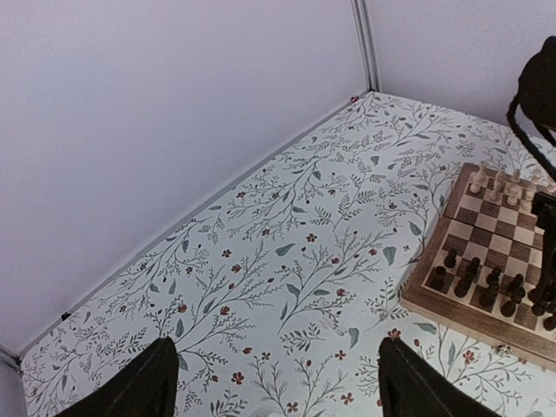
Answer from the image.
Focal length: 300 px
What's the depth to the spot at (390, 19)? 64.0 cm
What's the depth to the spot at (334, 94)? 75.7 cm
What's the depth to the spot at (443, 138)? 55.0 cm
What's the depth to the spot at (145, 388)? 7.1 cm
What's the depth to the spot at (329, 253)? 43.5 cm
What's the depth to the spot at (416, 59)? 66.6 cm
